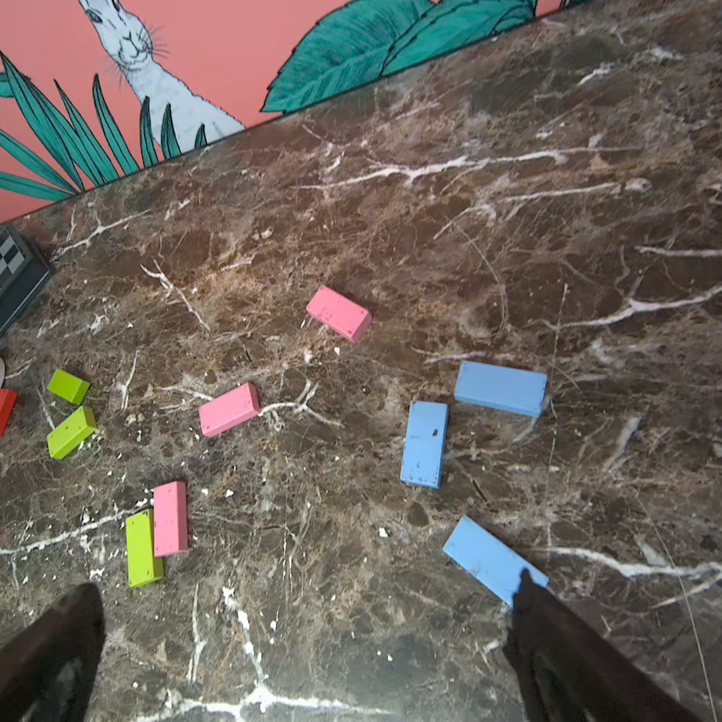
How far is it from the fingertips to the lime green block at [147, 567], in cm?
33.8

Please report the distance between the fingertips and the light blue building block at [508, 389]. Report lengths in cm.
26.1

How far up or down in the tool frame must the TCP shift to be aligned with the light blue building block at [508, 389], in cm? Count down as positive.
6.0

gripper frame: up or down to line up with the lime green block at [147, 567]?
down

